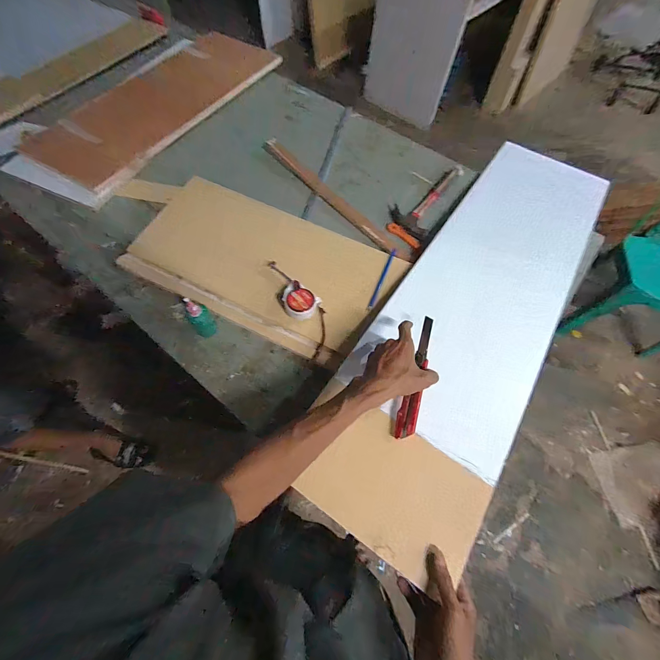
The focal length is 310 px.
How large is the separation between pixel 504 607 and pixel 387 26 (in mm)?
2853

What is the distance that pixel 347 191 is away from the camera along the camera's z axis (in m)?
0.82

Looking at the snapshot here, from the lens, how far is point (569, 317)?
1.49m

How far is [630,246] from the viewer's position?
4.206ft

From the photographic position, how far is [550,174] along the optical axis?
0.81m

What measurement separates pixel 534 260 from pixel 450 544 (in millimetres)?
596

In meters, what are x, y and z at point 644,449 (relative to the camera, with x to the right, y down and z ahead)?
(1.201, 0.458, 1.204)

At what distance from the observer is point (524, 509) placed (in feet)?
3.84

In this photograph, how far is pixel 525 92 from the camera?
2093 mm

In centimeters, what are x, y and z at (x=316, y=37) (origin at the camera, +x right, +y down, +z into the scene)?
(-8.9, -193.5, 208.3)

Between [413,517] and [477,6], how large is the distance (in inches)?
96.47

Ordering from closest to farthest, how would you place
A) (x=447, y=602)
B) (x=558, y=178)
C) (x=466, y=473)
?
1. (x=447, y=602)
2. (x=466, y=473)
3. (x=558, y=178)

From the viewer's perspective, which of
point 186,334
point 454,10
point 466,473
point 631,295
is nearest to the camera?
point 466,473

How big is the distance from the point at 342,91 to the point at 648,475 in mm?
2688

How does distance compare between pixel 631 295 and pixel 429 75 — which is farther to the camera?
pixel 429 75

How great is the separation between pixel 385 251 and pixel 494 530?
3.705 feet

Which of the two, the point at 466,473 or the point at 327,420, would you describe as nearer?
the point at 327,420

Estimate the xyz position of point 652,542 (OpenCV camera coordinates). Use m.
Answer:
(1.152, 0.760, 1.126)

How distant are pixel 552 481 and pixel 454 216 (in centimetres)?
113.3

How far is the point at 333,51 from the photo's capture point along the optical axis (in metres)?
2.12

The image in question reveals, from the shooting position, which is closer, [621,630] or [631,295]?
[621,630]

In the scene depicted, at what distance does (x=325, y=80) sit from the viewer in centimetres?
219.1

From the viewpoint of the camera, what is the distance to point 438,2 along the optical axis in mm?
1662
